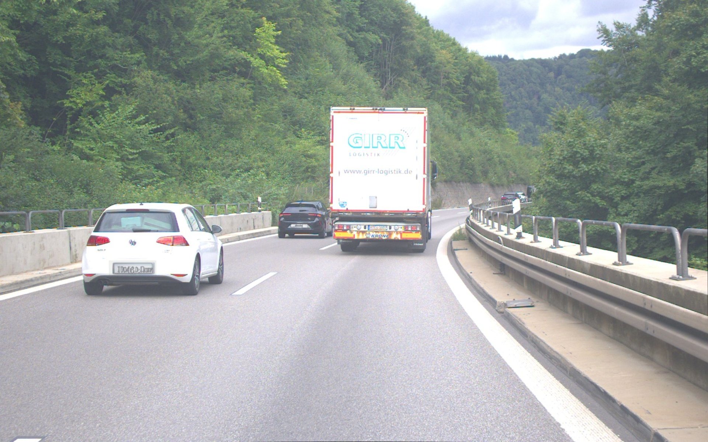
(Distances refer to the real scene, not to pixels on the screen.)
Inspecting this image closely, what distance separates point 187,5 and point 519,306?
5511 cm

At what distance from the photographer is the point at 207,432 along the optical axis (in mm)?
8192

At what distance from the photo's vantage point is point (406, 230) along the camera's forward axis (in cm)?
3275

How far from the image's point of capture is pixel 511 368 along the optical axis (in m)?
11.3

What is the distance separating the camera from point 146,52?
6658cm

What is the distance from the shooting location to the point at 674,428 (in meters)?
7.80

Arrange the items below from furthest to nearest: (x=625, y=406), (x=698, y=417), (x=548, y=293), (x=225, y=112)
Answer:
(x=225, y=112)
(x=548, y=293)
(x=625, y=406)
(x=698, y=417)

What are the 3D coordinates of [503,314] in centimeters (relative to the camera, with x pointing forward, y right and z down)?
(1678, 201, 129)

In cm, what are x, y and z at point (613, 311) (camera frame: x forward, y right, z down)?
(1164, 241, 87)

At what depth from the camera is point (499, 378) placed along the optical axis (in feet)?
35.6

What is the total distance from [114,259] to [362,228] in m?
15.4

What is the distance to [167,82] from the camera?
6674 centimetres

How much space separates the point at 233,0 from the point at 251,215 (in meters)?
28.2

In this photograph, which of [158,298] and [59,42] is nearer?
[158,298]

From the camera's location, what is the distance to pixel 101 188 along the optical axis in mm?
47050

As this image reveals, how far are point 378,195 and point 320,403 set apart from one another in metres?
23.3

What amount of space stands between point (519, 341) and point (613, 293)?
7.49 ft

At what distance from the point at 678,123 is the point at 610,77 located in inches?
1038

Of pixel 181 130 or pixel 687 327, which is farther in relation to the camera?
pixel 181 130

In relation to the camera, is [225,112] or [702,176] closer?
[702,176]

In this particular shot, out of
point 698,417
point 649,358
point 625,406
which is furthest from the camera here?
point 649,358

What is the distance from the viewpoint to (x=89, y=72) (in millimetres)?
67092

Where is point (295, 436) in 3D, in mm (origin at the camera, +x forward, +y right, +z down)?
(8039, -360, 1390)
